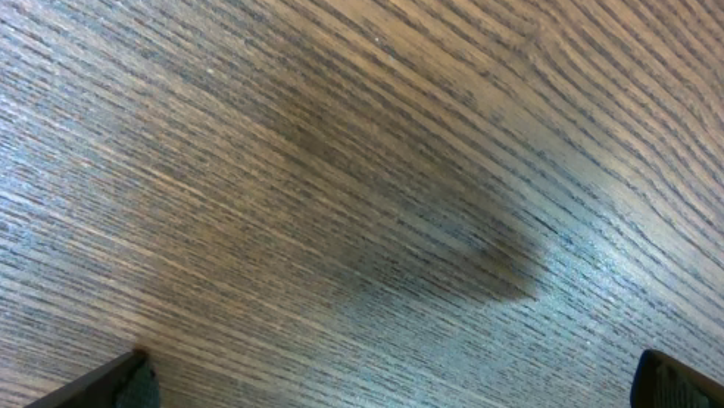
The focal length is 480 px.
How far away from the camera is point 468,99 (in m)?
0.090

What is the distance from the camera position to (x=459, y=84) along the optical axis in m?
0.088

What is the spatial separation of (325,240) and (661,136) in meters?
0.075

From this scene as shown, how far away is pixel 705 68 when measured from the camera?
95 millimetres

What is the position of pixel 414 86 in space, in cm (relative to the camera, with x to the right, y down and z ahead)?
(1.0, -2.2, 8.7)

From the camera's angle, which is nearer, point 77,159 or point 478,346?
point 77,159

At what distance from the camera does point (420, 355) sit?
109 millimetres

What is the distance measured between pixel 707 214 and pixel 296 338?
99mm

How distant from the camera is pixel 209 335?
9.9cm

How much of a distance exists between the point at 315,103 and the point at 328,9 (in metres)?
0.016

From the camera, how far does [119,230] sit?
0.089 metres

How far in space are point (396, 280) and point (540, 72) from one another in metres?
0.051

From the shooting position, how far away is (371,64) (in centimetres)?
8.5

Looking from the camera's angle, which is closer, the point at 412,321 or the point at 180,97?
the point at 180,97

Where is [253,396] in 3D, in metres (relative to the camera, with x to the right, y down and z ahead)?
(-0.024, 0.042, 0.106)

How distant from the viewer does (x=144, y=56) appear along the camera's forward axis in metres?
0.080

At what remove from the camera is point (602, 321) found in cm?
11.4

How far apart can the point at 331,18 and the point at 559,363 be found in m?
0.097

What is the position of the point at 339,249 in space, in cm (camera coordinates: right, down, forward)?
(-0.4, 0.9, 9.7)

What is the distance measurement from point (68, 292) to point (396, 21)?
7.8cm

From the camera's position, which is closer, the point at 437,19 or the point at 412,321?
the point at 437,19
